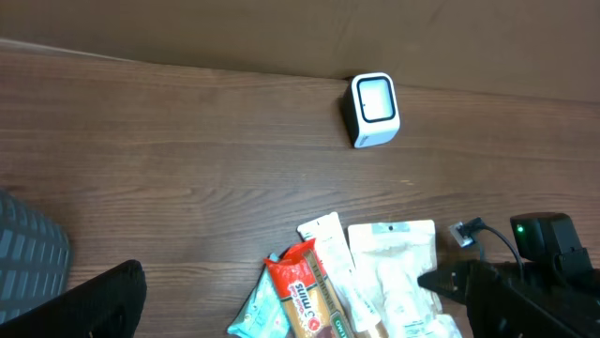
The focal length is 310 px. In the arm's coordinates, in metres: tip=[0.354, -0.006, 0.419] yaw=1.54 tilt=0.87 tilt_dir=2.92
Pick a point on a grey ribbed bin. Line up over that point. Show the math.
Grey ribbed bin: at (34, 242)
Going straight down, the gripper lands at: (241, 290)
Gap right in the picture: about -0.248 m
Gap up in the picture: about 0.047 m
Picture right, in the arm's axes = (cos(yaw), sin(yaw)) = (cos(1.54), sin(1.54)) = (0.031, 1.000)
Picture up, in the arm's axes = (-sin(yaw), cos(yaw)) = (-1.000, 0.031)
Move = gap right * picture right + gap up * picture up = -0.248 * (0.031, 1.000) + 0.047 * (-1.000, 0.031) = (-0.055, -0.247) m
Goal = tip + move = (0.354, -0.006) + (-0.055, -0.247) = (0.299, -0.253) m
Distance to move = sqrt((-0.055)^2 + (-0.247)^2) = 0.253 m
Lined up already (within 0.02 m)? 0.253 >= 0.02, so no
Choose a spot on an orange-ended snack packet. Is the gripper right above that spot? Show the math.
Orange-ended snack packet: at (298, 275)
Going straight down, the gripper lands at: (241, 290)
Gap right in the picture: about 0.081 m
Gap up in the picture: about 0.023 m
Picture right, in the arm's axes = (cos(yaw), sin(yaw)) = (cos(1.54), sin(1.54)) = (0.031, 1.000)
Picture up, in the arm's axes = (-sin(yaw), cos(yaw)) = (-1.000, 0.031)
Move = gap right * picture right + gap up * picture up = 0.081 * (0.031, 1.000) + 0.023 * (-1.000, 0.031) = (-0.020, 0.082) m
Goal = tip + move = (0.354, -0.006) + (-0.020, 0.082) = (0.334, 0.076) m
Distance to move = sqrt((-0.020)^2 + 0.082^2) = 0.084 m
Lined up (within 0.02 m)? 0.084 >= 0.02, so no
